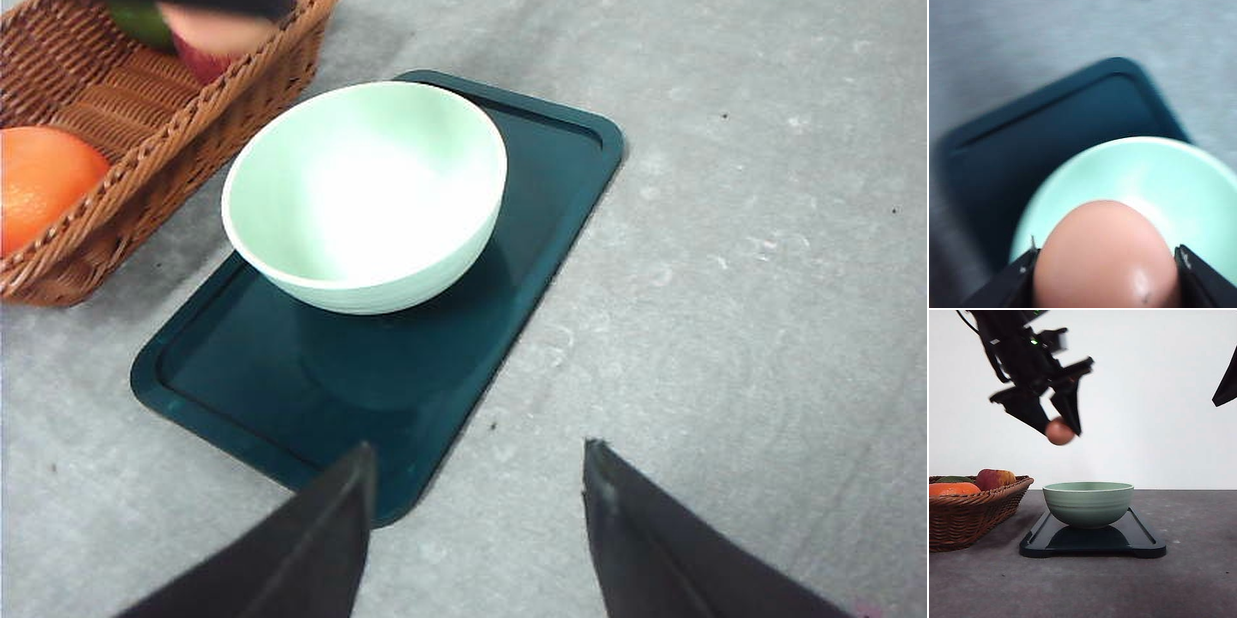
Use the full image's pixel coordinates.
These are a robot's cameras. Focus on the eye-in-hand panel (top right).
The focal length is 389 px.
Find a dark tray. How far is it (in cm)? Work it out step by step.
Position in the image: (1038, 139)
Edges: (958, 212), (1151, 83)
Size in pixels = √((1151 - 958)² + (212 - 83)²) = 232 px
Actual size ≈ 16.6 cm
Depth = focal length · actual size / size in pixels = 389 · 16.6 / 232 = 27.8 cm
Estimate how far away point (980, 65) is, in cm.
29.2
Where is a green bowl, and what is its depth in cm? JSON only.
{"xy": [1211, 200], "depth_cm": 23.9}
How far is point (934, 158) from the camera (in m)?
0.264
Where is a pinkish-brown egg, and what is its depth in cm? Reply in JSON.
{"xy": [1108, 294], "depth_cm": 9.5}
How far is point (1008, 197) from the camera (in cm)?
26.1
